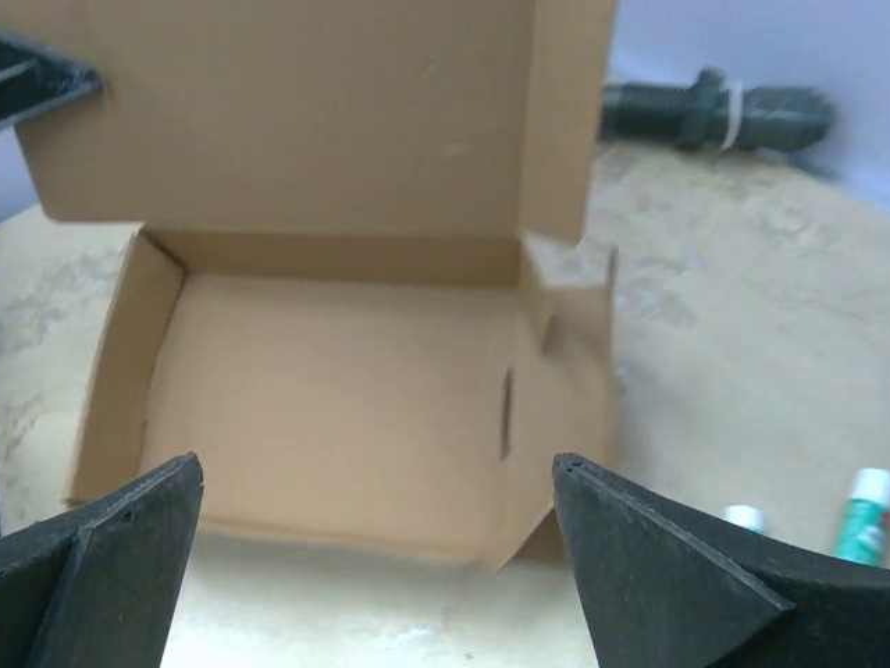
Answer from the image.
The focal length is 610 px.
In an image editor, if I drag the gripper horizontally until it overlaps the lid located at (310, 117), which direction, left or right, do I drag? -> left
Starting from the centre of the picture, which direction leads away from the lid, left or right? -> right
